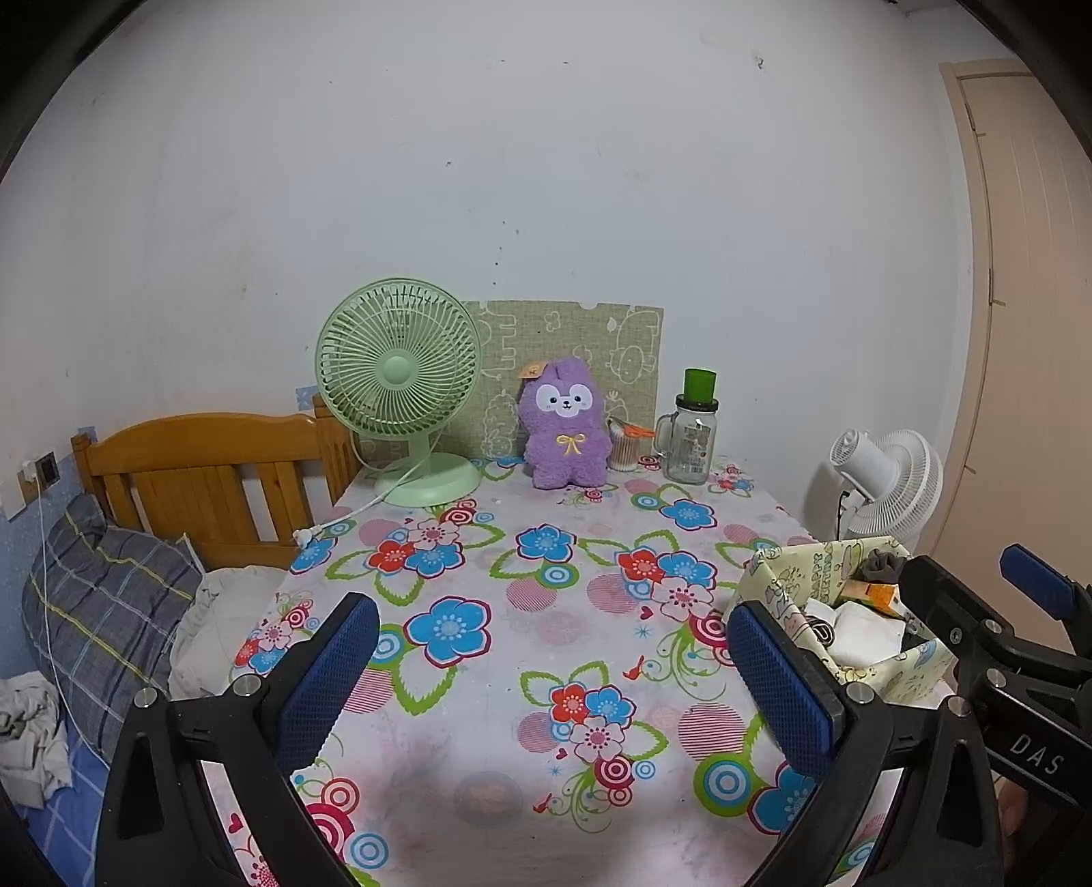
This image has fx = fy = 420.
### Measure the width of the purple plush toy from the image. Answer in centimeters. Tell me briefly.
Just about 12.1 centimetres.

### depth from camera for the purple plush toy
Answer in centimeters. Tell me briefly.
Looks like 65.9 centimetres.

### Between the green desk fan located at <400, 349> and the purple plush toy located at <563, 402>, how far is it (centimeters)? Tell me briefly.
Roughly 28.1 centimetres.

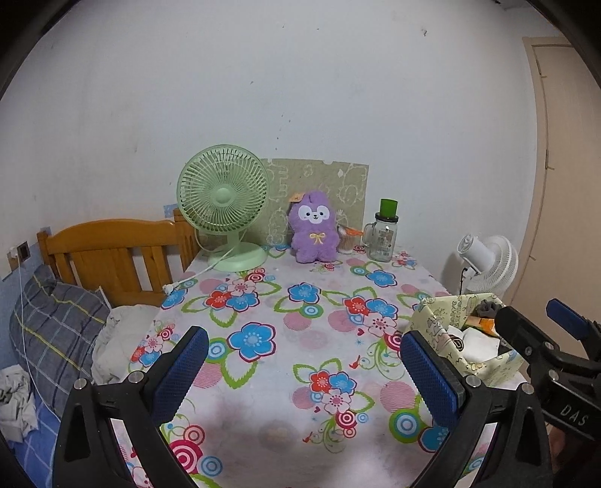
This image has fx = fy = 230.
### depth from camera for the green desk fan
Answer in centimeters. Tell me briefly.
Looks like 45.8 centimetres.

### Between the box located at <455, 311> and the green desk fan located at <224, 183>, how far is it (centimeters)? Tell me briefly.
Roughly 52.3 centimetres.

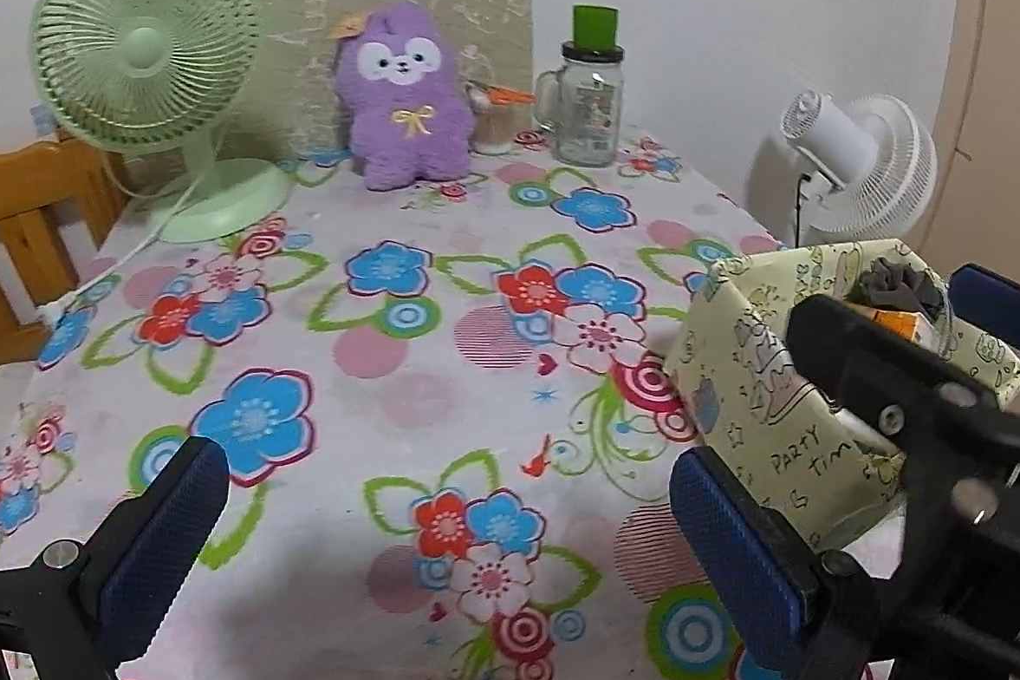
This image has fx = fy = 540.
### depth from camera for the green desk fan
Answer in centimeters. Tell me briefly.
Looks like 33.7 centimetres.

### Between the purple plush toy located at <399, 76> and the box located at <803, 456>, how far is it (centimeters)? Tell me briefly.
Roughly 50.5 centimetres.

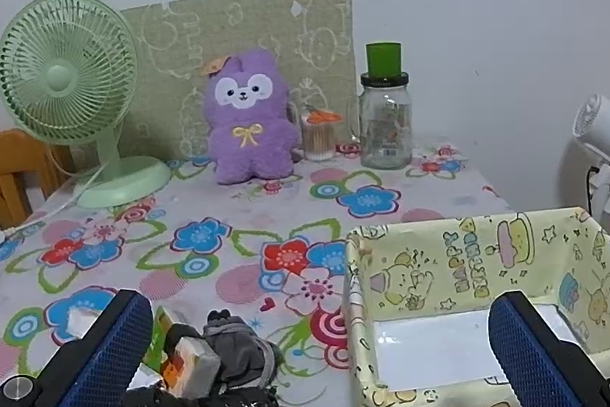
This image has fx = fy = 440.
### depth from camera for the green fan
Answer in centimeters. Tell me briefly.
Looks like 48.8 centimetres.

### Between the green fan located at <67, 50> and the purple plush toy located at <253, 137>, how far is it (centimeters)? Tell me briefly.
Roughly 29.6 centimetres.

